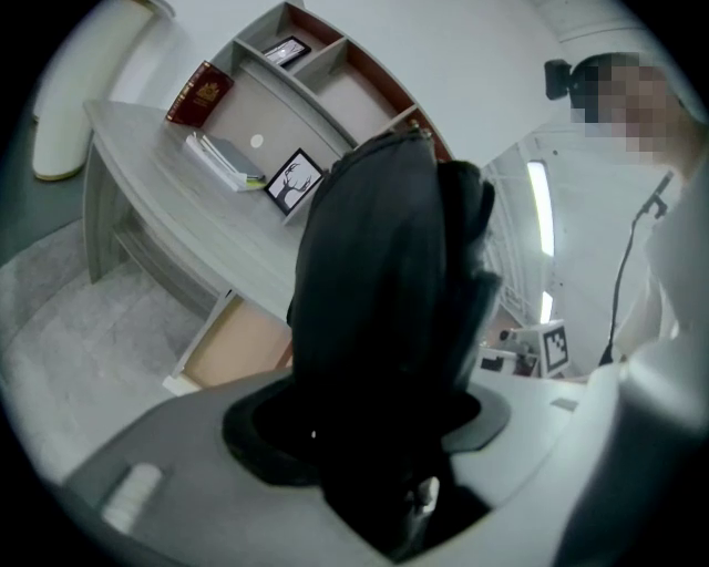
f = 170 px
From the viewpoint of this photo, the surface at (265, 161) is 48.7 centimetres away.
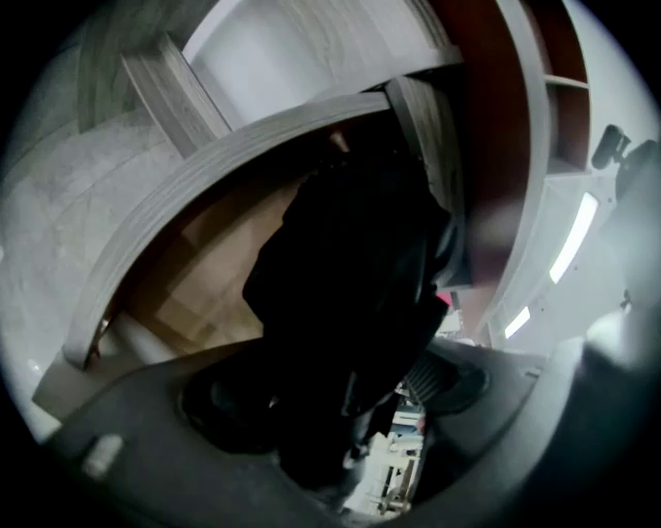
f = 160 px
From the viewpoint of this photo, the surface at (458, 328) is 174.4 centimetres away.
